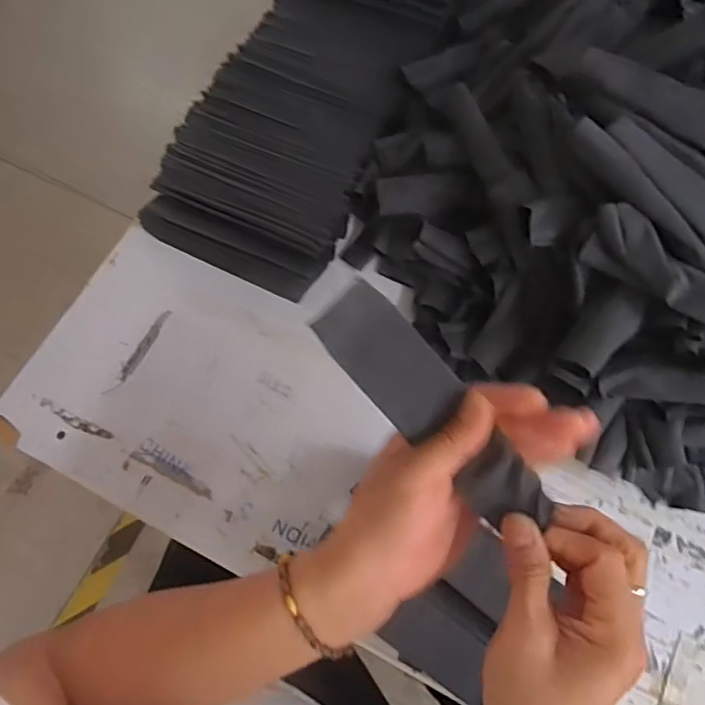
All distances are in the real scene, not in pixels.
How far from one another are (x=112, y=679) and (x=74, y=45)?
2305mm

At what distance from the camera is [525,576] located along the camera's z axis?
309 mm

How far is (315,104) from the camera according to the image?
0.631 m

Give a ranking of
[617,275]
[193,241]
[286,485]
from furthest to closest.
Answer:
[193,241] > [286,485] > [617,275]

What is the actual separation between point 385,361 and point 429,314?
0.818ft

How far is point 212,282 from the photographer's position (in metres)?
0.597

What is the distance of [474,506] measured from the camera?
0.335 metres

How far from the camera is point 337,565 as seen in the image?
0.329 m

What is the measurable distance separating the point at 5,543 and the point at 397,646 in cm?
111.4

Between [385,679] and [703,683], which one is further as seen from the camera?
[385,679]

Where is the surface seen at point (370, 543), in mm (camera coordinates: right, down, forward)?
(10, 104, 323)

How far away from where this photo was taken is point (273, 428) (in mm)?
546

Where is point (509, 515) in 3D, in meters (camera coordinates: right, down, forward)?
(0.086, 0.090, 0.326)

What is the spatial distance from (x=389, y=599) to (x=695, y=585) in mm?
320

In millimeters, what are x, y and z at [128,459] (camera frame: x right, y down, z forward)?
(-203, 96, 535)

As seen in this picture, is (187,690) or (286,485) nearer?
(187,690)

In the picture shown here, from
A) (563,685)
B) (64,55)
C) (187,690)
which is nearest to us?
(563,685)

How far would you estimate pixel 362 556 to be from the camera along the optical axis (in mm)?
324

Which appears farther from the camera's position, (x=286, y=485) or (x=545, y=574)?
(x=286, y=485)

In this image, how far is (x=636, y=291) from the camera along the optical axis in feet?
1.493

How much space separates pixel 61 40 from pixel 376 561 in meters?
2.352

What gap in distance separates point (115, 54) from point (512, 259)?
7.276 ft

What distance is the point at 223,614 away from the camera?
0.353 metres
